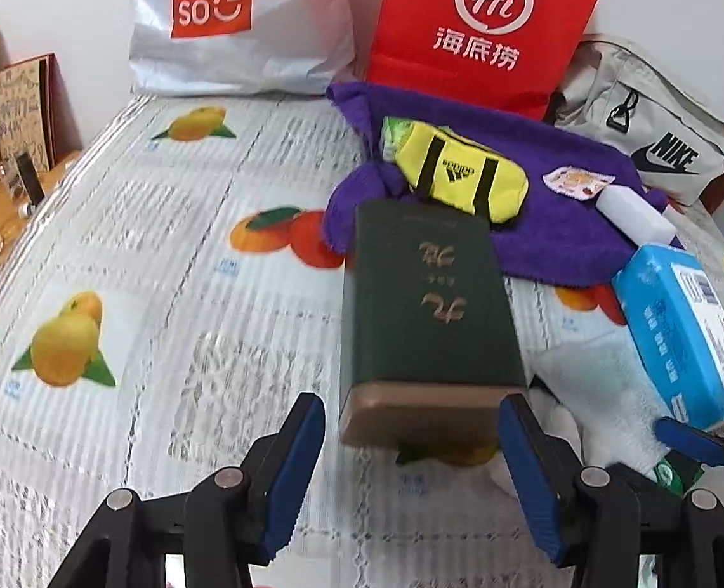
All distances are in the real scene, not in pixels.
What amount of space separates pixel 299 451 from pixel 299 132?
32.1 cm

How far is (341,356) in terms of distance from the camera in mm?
199

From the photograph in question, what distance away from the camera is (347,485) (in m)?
0.17

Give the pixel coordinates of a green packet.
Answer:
(396, 134)

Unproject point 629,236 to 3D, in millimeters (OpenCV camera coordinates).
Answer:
(260, -59, 315)

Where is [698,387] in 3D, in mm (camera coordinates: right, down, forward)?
(229, 65, 188)

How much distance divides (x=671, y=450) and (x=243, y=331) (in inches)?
11.23

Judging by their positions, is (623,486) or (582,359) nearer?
(623,486)

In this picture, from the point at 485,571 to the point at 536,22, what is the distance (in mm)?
488

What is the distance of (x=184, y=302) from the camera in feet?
0.72

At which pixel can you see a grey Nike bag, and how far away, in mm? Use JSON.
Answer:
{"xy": [650, 139], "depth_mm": 384}

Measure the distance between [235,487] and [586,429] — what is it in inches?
8.73

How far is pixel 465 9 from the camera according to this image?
323mm

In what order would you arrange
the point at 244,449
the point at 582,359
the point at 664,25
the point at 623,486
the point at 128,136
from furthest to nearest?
the point at 664,25
the point at 128,136
the point at 582,359
the point at 244,449
the point at 623,486

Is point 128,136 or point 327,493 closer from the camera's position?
point 327,493

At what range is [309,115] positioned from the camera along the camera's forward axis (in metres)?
0.37

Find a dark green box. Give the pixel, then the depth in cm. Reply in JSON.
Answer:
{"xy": [427, 320], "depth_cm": 16.7}

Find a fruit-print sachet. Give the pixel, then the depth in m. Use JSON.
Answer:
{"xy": [578, 181], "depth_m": 0.351}

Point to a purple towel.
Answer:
(551, 237)

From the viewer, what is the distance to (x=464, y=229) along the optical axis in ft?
0.68

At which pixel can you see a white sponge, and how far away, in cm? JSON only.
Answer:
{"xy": [635, 215], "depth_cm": 30.6}

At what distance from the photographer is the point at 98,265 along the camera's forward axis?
22.3 cm

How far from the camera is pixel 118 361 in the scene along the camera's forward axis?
18.9 centimetres
